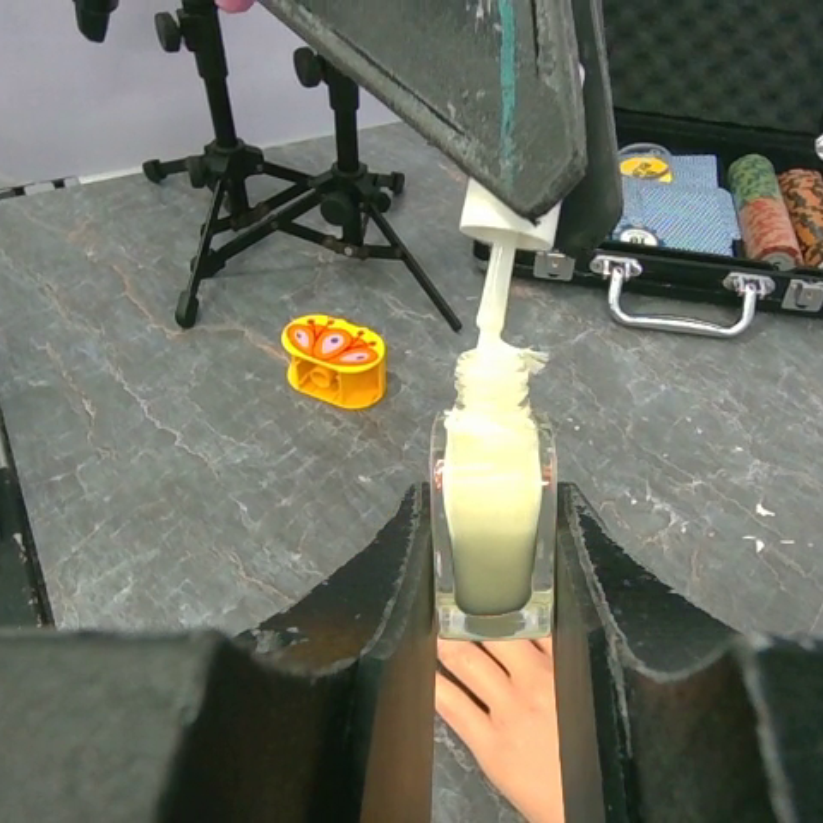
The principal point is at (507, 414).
how far is the orange toy from the camera along each axis (x right, y down, z forward)? give three numbers in inches. -3.9, -1.5, 17.1
